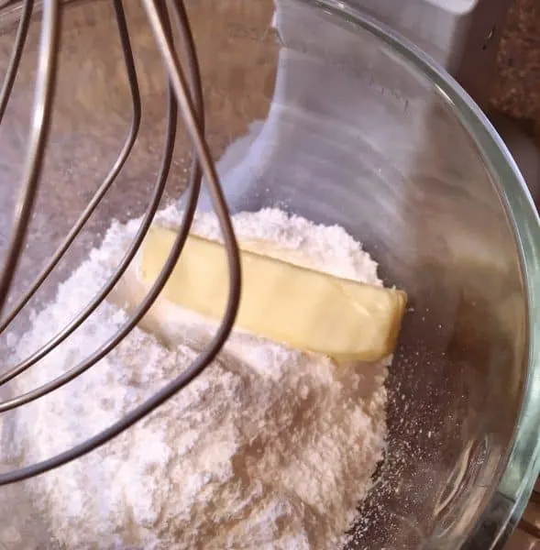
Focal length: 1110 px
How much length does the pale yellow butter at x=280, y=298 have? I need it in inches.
4.6 in.
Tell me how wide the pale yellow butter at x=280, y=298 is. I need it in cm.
3.3 cm.
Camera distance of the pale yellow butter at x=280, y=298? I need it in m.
0.483 m.
